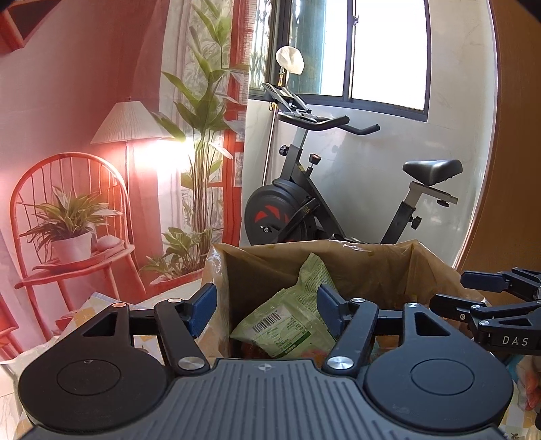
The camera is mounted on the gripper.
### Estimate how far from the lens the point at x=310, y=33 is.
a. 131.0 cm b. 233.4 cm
a. 131.0 cm

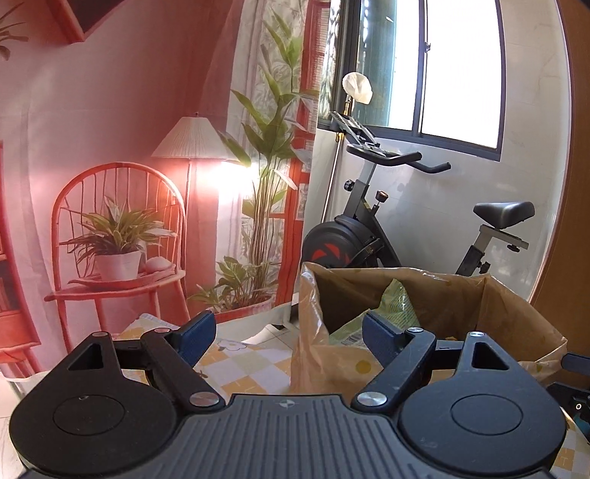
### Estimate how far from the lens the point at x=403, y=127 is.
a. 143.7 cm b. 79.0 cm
a. 143.7 cm

